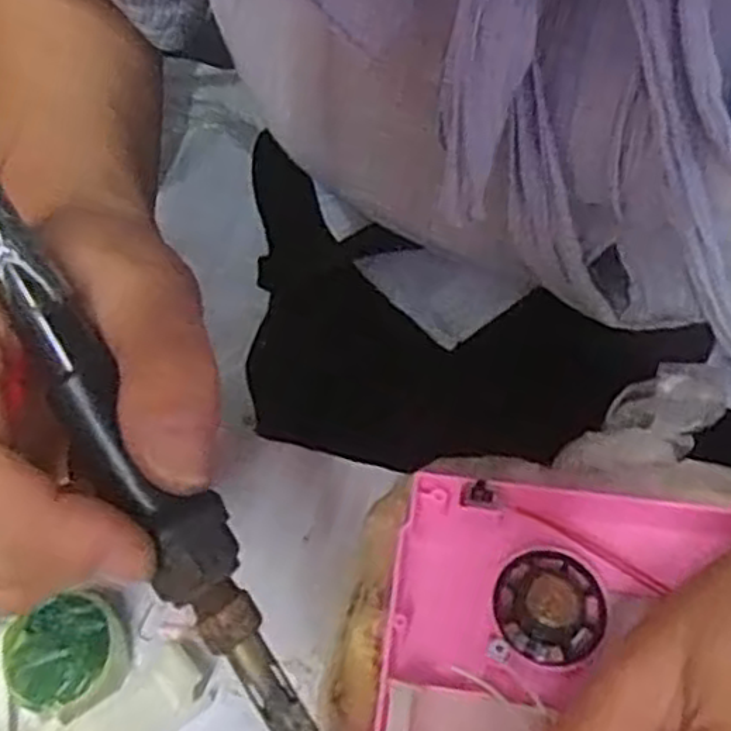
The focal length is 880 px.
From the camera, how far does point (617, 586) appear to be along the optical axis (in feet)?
0.799

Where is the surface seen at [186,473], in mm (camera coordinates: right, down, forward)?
(-36, 21, 179)

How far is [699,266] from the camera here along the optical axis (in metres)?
0.242

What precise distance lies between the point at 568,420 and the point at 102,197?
28.2 centimetres

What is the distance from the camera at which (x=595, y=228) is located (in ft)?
0.842

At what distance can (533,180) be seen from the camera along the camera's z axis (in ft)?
0.801

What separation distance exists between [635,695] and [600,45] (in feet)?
0.499

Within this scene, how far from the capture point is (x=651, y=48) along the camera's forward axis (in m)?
0.200

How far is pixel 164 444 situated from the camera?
0.177 metres

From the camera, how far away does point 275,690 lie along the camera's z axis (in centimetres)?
19.2

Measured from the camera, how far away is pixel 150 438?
177mm

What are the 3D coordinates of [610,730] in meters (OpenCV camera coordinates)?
(0.047, 0.069, 0.181)

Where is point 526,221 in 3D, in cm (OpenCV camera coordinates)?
(4.7, -4.3, 25.8)

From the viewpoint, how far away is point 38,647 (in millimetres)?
263
